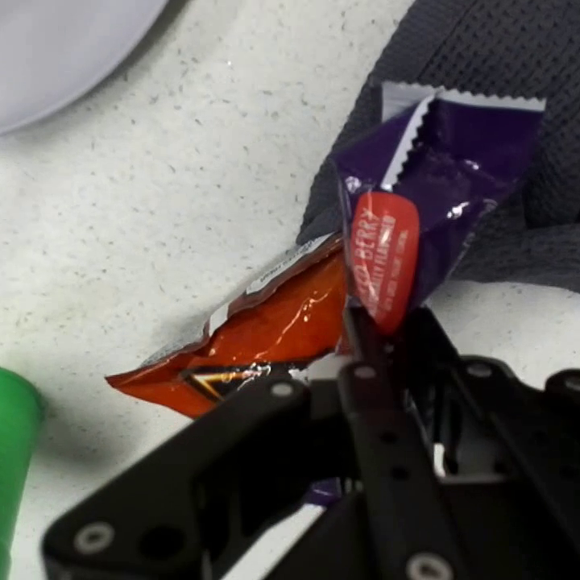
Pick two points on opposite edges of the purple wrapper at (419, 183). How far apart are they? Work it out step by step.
Real size ~ 3.5 cm
Edges: (362, 138), (476, 227)
Apparent size = sqrt((476 - 362)**2 + (227 - 138)**2) = 145 px
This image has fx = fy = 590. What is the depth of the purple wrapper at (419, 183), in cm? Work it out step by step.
Depth = focal length * real size / apparent size = 590 * 3.5 / 145 = 14.2 cm
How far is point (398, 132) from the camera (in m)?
0.139
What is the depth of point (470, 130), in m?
0.138
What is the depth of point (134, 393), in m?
0.261
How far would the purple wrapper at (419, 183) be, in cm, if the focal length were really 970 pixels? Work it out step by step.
Depth = focal length * real size / apparent size = 970 * 3.5 / 145 = 23.4 cm
